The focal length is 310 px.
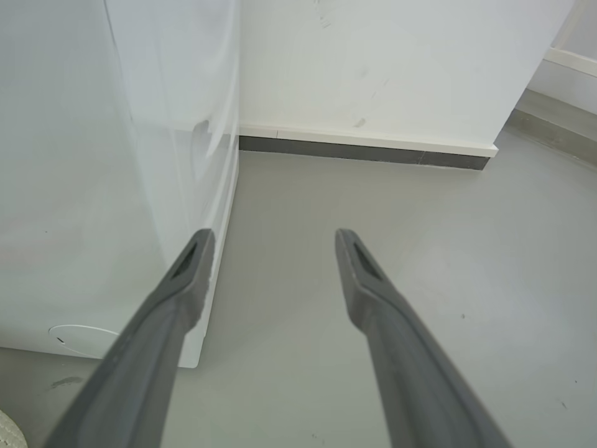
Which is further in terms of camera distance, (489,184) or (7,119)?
(489,184)

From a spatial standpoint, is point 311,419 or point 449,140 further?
point 449,140

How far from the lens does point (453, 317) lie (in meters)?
0.559

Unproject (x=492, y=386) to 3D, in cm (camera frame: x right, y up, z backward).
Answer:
(29.0, -24.3, -47.9)

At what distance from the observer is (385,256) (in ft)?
2.104

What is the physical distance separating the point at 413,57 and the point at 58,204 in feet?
2.446

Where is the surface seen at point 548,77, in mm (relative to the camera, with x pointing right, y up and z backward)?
(960, 563, -1223)

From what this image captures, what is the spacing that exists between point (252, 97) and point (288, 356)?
23.54 inches

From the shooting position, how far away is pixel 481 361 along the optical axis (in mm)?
505

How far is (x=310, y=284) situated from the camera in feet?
1.867

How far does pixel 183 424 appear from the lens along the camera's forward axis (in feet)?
1.257

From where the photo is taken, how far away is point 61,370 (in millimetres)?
397

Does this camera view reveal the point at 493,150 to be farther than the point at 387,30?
Yes

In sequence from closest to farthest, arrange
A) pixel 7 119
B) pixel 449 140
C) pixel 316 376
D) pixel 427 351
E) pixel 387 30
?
1. pixel 427 351
2. pixel 7 119
3. pixel 316 376
4. pixel 387 30
5. pixel 449 140

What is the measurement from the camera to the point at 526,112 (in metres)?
1.147

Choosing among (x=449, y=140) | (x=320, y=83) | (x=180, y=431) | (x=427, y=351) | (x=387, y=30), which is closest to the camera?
(x=427, y=351)

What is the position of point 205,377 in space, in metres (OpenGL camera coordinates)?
(-0.133, -0.219, -0.429)

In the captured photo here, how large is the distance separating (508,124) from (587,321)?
82.7cm

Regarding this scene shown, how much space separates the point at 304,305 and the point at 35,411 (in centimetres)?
40.8

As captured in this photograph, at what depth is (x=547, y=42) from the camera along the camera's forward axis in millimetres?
677

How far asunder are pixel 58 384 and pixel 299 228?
485 mm

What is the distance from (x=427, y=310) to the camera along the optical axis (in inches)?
22.05

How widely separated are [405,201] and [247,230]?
1.287 ft
